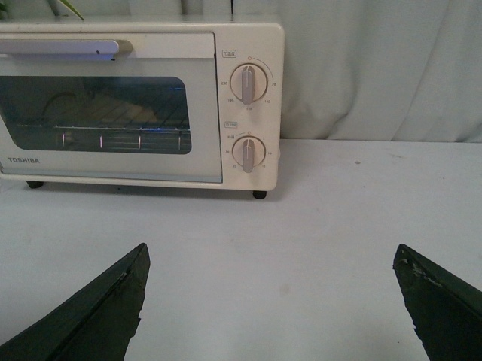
Prompt: Which way should I jog the tool to line it up with the oven located at (114, 169), left or right?
Response: Pretty sure it's left.

Prompt: Would a 10 cm advance of the TCP along its approach vector fall short of the oven located at (114, 169)? Reply YES or NO.
Response: YES.

